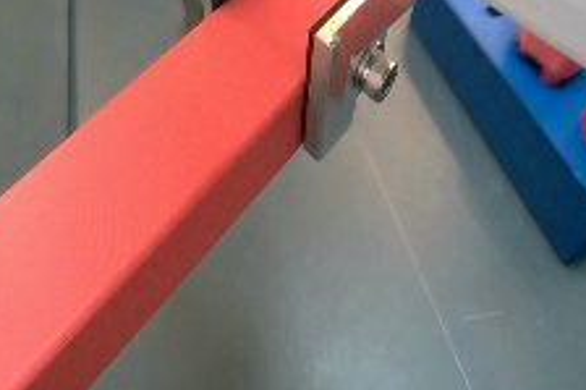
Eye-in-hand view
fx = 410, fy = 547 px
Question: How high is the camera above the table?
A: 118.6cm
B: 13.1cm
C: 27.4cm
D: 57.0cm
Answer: C: 27.4cm

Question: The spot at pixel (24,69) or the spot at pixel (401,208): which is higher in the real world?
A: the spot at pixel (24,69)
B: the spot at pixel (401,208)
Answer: A: the spot at pixel (24,69)

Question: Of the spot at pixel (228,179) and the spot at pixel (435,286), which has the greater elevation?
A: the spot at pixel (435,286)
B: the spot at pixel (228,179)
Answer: B: the spot at pixel (228,179)

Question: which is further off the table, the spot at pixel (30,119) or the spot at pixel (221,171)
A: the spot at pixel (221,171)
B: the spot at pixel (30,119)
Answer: A: the spot at pixel (221,171)

